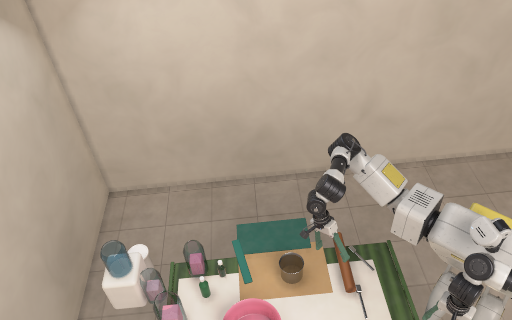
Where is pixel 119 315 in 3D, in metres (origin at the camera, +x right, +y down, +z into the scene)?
(-0.897, 1.022, 2.851)

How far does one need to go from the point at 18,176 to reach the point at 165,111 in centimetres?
114.3

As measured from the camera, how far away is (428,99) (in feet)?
10.729

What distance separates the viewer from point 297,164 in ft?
11.916

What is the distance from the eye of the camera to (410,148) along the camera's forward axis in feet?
11.803

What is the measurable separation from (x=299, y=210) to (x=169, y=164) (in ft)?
3.654

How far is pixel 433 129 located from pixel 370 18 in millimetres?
1170

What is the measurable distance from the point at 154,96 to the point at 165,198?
926mm

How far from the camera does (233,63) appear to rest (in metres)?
2.952

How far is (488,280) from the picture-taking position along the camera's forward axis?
1.216m

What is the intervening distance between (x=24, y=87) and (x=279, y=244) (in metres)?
1.689

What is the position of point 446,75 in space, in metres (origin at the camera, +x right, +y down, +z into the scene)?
(1.377, -0.611, 3.136)

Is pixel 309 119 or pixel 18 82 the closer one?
pixel 18 82

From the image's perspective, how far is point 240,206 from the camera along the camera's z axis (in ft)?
11.397

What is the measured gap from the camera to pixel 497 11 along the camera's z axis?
282.8 centimetres

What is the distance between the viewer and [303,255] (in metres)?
2.198

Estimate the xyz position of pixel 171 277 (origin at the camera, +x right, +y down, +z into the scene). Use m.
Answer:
(-0.419, 0.582, 2.150)

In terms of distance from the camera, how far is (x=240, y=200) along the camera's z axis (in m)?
3.521

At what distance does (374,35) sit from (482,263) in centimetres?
201.3

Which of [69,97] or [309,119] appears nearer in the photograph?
[69,97]

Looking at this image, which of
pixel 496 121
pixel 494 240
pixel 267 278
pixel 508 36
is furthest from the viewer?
pixel 496 121

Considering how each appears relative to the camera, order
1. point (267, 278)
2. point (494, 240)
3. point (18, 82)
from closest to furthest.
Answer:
point (494, 240)
point (267, 278)
point (18, 82)

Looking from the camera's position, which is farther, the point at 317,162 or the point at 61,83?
the point at 317,162
